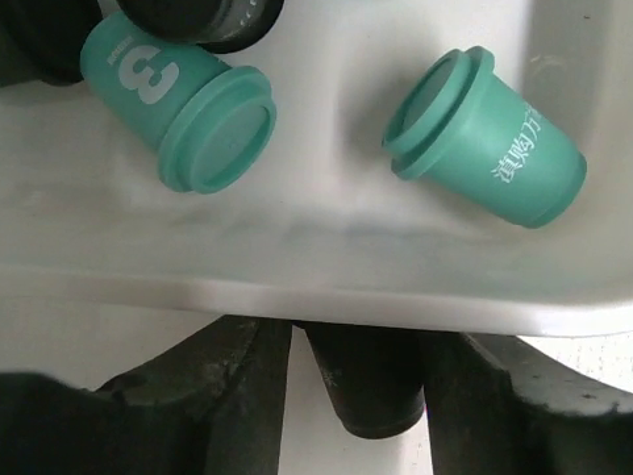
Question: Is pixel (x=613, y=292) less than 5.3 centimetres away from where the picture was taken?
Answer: No

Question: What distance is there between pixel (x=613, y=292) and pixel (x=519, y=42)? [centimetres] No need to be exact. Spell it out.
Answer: Eight centimetres

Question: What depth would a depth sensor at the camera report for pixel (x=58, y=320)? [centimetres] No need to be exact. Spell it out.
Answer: Sixteen centimetres

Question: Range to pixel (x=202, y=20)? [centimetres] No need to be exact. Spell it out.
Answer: Eleven centimetres

